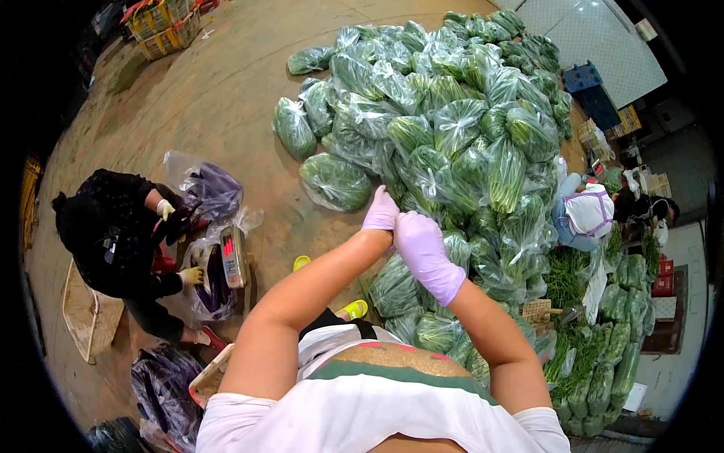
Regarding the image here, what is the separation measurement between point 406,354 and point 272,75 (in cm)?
182.4

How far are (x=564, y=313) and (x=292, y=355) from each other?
4.801ft

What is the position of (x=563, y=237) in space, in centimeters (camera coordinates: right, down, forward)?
(139.1, 4.2, 122.3)

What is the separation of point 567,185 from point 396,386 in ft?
6.360

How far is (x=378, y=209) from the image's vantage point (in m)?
0.402

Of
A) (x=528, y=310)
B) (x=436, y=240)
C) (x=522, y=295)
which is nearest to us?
(x=436, y=240)

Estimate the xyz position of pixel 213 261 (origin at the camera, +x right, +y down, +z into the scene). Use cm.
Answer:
(-70.2, 13.5, 86.8)

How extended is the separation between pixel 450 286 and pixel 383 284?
2.622 feet

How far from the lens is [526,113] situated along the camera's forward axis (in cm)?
85.0

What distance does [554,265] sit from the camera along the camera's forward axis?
4.419 ft

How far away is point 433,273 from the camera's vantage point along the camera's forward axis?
0.319 metres

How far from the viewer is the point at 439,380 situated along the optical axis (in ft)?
0.645

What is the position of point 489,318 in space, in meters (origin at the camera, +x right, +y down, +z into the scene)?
(0.167, 0.122, 0.277)

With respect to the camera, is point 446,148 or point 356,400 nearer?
point 356,400

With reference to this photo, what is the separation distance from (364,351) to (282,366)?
0.299 feet

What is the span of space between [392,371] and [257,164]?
1.254 m

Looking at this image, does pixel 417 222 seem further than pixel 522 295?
No

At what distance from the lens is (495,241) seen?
905mm

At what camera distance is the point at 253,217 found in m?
1.079

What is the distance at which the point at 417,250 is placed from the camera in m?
0.318

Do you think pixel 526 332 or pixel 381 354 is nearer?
pixel 381 354

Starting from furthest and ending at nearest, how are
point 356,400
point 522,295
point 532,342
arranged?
point 522,295, point 532,342, point 356,400

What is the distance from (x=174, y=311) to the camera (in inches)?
29.78
